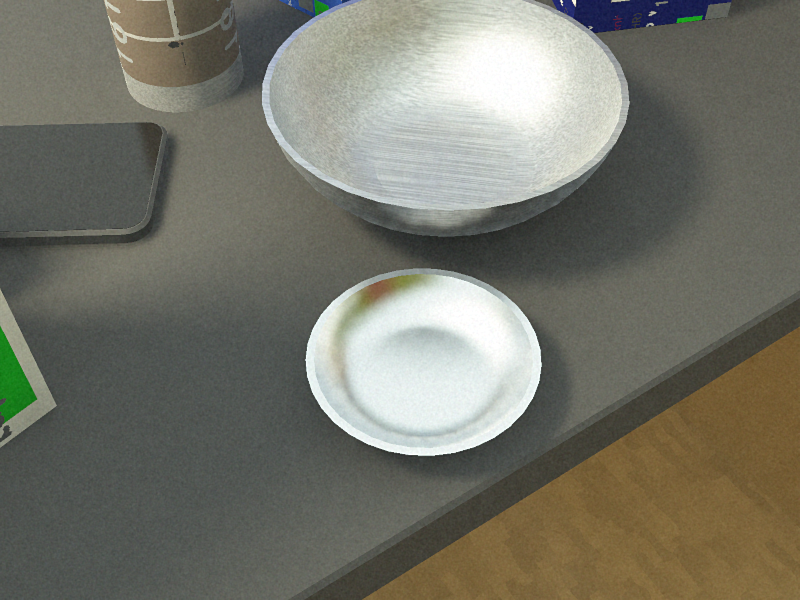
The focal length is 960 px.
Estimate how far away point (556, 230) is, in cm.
41.4
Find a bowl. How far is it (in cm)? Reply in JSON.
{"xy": [445, 110], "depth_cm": 46.0}
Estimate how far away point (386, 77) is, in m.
0.460
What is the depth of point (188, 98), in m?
0.463
